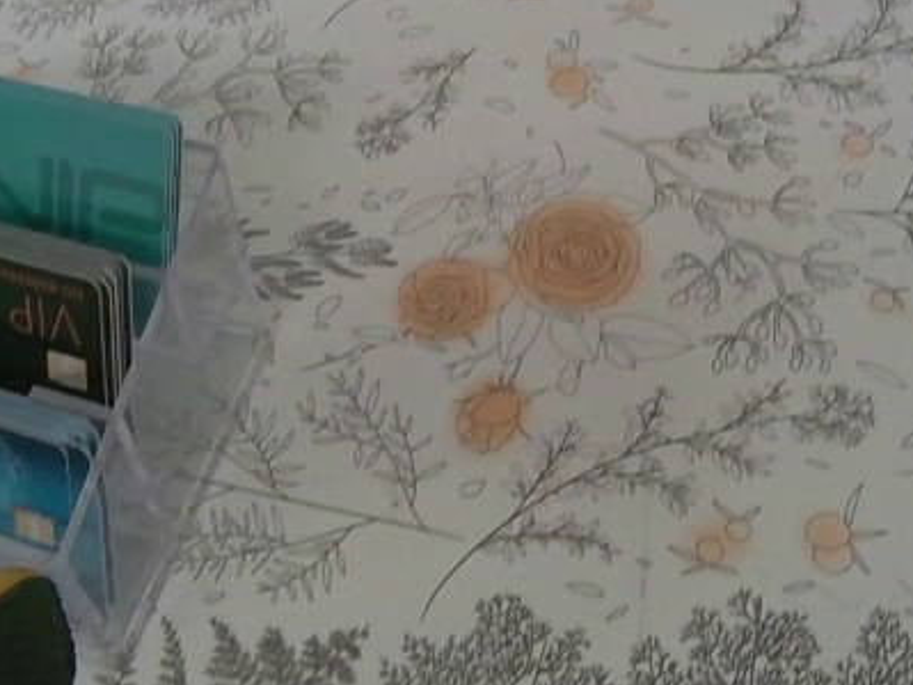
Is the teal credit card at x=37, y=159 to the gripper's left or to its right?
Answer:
Hmm, left.
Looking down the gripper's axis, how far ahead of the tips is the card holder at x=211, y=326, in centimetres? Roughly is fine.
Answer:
Roughly 14 cm.
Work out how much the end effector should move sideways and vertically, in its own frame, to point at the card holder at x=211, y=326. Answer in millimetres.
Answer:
You'd move 78 mm to the left and 41 mm down.
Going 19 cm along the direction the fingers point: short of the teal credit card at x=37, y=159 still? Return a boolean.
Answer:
False
